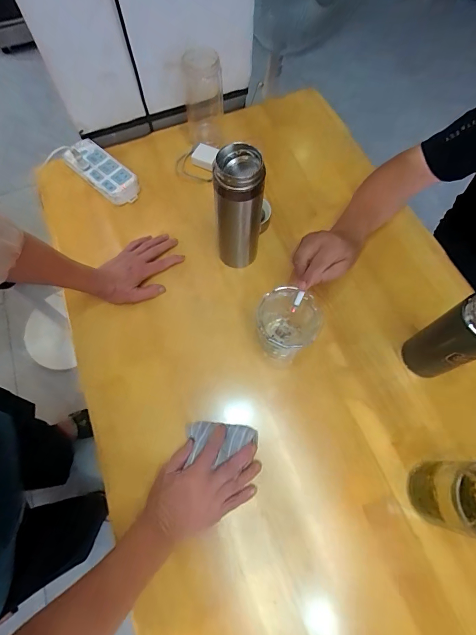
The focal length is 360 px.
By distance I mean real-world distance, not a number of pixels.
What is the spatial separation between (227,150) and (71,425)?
3.605 ft

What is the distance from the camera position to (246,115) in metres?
0.800

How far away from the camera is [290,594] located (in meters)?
0.499

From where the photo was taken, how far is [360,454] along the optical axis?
553mm

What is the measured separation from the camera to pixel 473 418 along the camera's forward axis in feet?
1.871

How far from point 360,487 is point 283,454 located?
0.115 metres

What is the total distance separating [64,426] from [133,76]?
107.6cm

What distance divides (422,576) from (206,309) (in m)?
0.477

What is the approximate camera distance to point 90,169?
0.709 meters

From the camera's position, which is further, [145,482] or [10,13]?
[10,13]

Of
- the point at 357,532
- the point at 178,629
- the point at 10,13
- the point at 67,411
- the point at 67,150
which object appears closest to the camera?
the point at 178,629

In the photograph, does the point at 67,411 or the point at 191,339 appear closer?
the point at 191,339

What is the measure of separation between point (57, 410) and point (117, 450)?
0.827m

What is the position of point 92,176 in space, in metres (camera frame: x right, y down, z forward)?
(-0.304, -0.294, 0.709)

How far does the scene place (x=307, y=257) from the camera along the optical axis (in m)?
0.527

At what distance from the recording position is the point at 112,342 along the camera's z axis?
60.9 cm

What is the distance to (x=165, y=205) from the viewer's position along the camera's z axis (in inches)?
28.33

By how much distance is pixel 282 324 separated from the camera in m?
0.615

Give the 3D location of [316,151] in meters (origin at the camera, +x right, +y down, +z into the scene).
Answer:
(0.171, -0.369, 0.772)

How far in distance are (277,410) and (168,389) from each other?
7.09 inches

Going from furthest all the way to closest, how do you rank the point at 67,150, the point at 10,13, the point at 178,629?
the point at 10,13 → the point at 67,150 → the point at 178,629

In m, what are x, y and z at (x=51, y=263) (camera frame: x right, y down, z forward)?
(-0.270, -0.080, 0.501)

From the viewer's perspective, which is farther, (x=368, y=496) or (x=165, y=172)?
(x=165, y=172)
